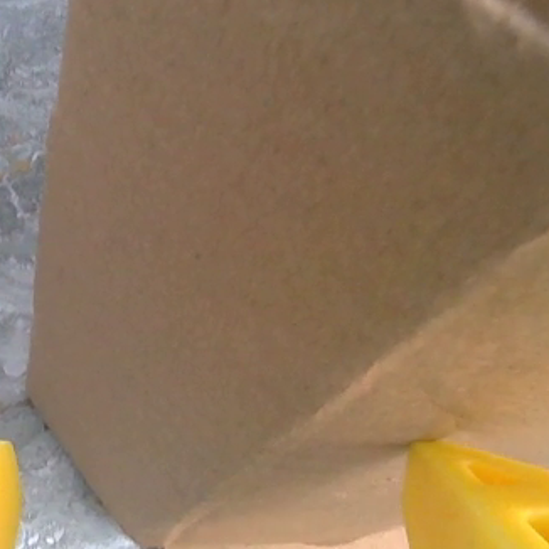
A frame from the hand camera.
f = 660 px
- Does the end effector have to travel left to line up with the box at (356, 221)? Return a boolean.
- false
